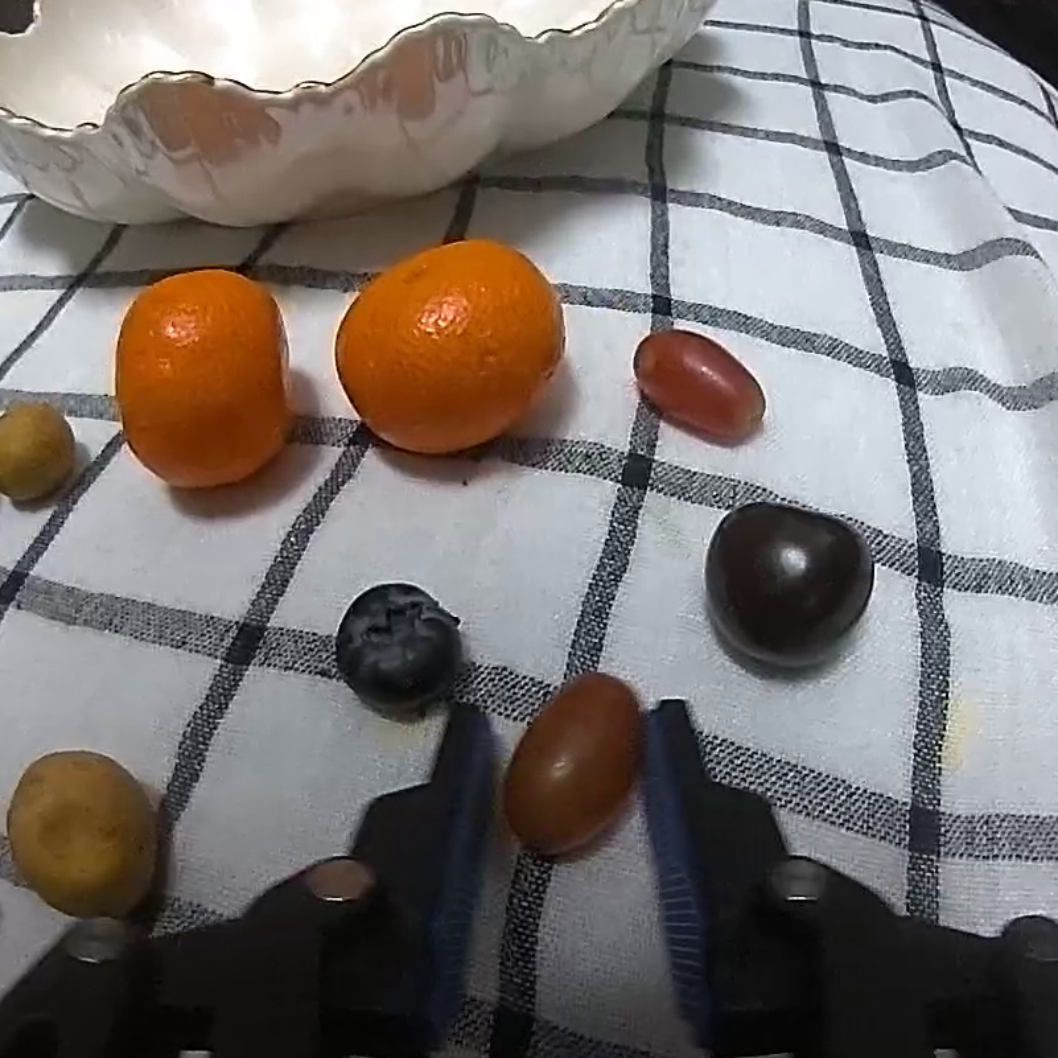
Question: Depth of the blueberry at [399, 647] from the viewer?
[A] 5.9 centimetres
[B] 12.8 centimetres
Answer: B

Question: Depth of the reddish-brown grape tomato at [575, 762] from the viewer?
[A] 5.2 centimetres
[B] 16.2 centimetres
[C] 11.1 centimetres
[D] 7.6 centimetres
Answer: C

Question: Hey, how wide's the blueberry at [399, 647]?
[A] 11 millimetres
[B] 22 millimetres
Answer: B

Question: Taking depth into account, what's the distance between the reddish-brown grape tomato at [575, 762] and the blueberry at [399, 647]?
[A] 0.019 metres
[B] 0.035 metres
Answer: B

